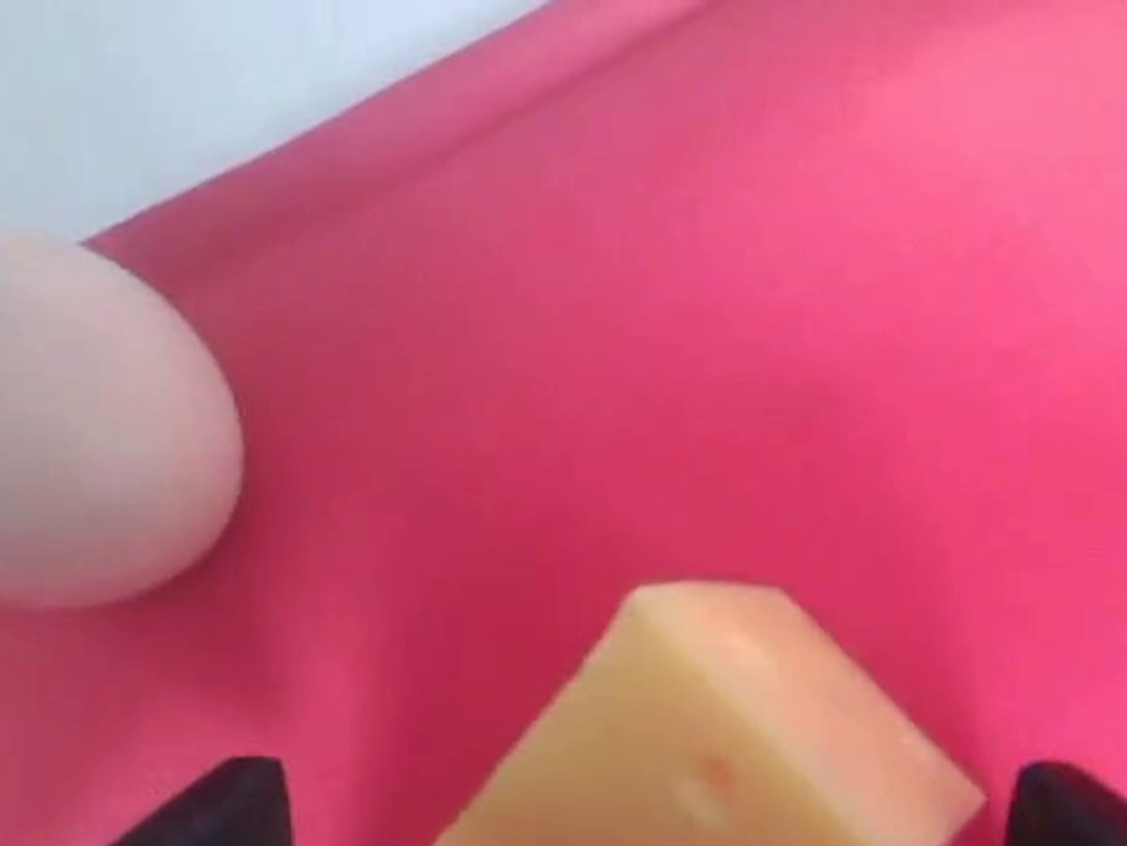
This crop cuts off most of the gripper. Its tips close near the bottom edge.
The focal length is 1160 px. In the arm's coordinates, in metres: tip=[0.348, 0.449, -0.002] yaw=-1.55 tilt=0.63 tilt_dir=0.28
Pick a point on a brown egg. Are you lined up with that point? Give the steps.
Brown egg: at (64, 412)
Spot straight below the gripper: (640, 829)
Gap right in the picture ≈ -0.057 m
Gap up in the picture ≈ 0.041 m
Picture right, in the arm's axes = (cos(yaw), sin(yaw)) = (cos(-1.55), sin(-1.55)) = (0.021, -1.000)
Picture up, in the arm's axes = (-sin(yaw), cos(yaw)) = (1.000, 0.021)
Move = gap right * picture right + gap up * picture up = -0.057 * (0.021, -1.000) + 0.041 * (1.000, 0.021) = (0.040, 0.058) m
Goal = tip + move = (0.348, 0.449) + (0.040, 0.058) = (0.388, 0.507) m
Distance to move = sqrt(0.040^2 + 0.058^2) = 0.070 m
Lined up (within 0.02 m)? 0.070 >= 0.02, so no
